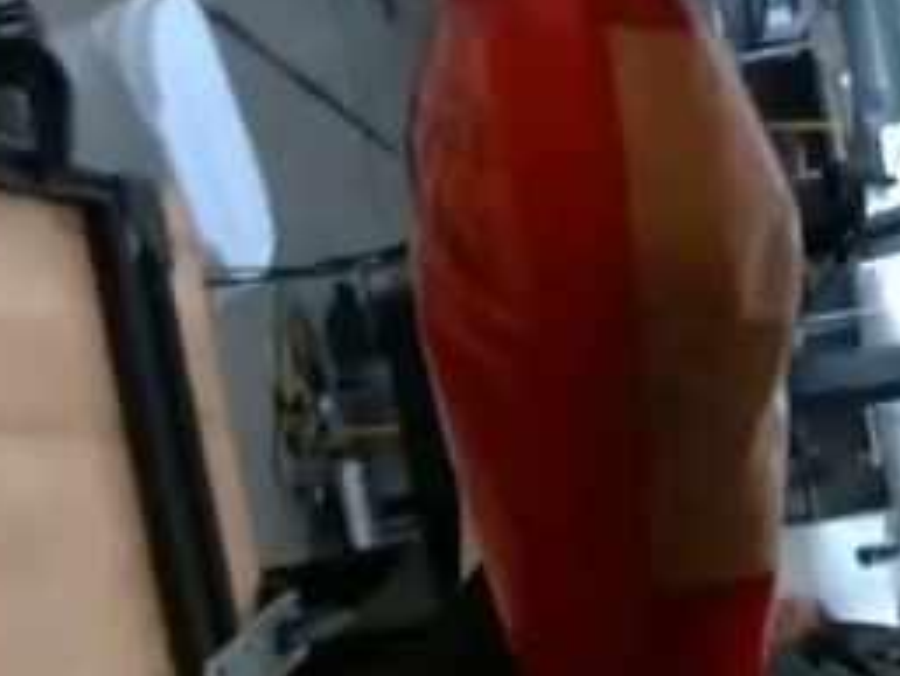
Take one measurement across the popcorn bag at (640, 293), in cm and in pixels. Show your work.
True size ≈ 2.1 cm
Opposite edges: (422, 299), (797, 289)
Size in pixels = √((797 - 422)² + (299 - 289)²) = 375 px
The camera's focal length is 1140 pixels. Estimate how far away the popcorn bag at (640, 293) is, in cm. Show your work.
Distance from the camera = focal length × true size / size in pixels = 1140 × 2.1 / 375 = 6.4 cm
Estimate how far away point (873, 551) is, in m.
4.716
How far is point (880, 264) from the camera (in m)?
4.303
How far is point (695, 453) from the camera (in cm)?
6.1
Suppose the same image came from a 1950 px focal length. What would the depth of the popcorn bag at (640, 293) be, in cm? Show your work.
Distance from the camera = focal length × true size / size in pixels = 1950 × 2.1 / 375 = 10.9 cm
